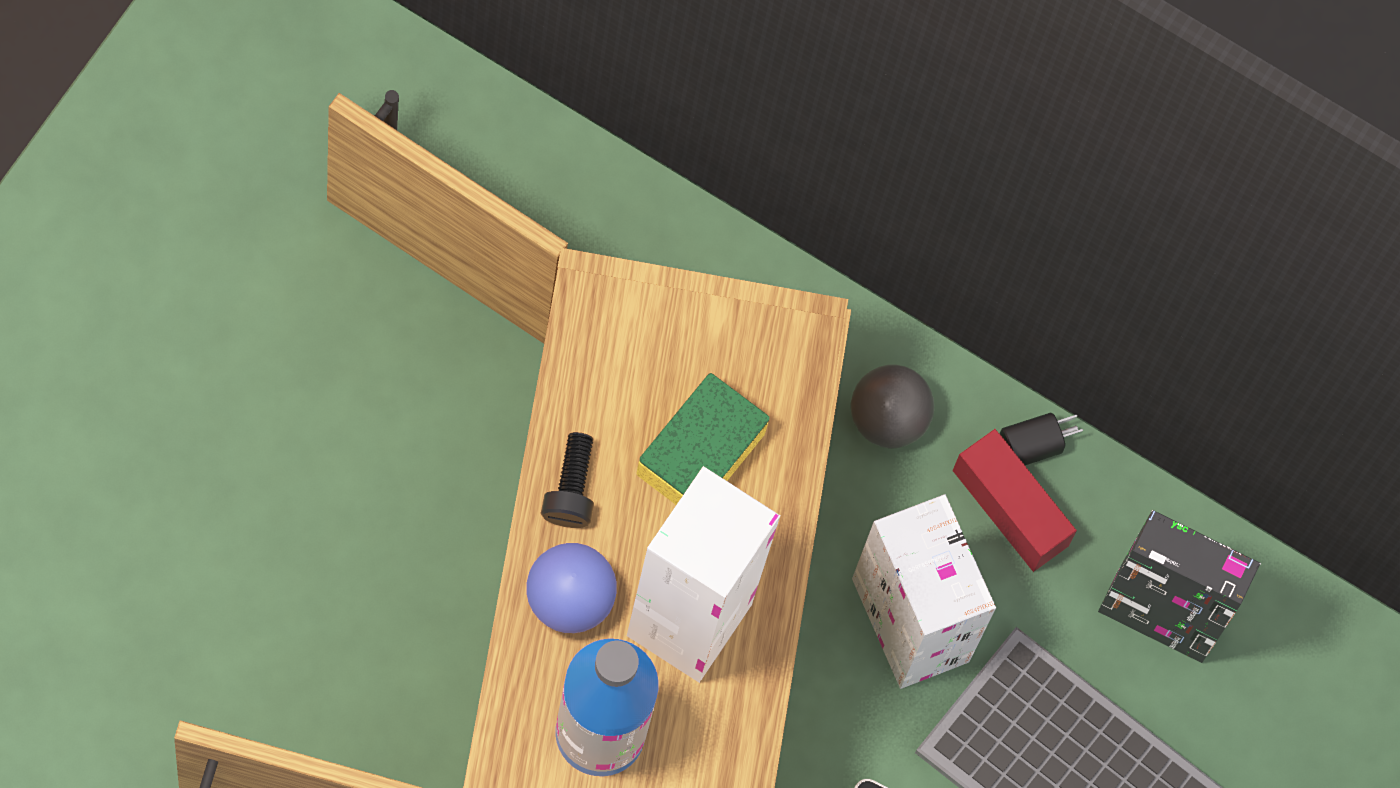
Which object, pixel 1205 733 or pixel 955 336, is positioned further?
pixel 955 336

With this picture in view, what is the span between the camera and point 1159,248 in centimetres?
419.1

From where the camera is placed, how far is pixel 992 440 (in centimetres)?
386.7

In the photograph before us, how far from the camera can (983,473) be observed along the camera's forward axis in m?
3.857

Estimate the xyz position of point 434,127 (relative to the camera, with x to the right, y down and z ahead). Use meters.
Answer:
(-0.216, -0.216, 3.962)

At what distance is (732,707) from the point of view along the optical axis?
3613mm

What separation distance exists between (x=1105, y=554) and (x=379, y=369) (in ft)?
1.960

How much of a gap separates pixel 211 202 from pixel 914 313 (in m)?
0.933

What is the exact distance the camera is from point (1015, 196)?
4.270 meters

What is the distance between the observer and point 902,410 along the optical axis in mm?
3849

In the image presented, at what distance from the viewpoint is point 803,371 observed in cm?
370.1

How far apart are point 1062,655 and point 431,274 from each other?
1.935 ft

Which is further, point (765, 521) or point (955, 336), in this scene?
point (955, 336)

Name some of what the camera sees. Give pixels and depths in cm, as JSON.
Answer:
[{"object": "ball", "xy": [571, 588], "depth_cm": 356.4}, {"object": "bolt", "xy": [571, 486], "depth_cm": 362.9}]

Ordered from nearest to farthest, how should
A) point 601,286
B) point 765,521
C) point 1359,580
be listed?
point 765,521 < point 601,286 < point 1359,580

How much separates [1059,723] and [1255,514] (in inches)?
31.84

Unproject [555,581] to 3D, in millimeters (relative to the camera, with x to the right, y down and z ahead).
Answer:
(-106, 137, 3567)

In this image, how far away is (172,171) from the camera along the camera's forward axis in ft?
12.902
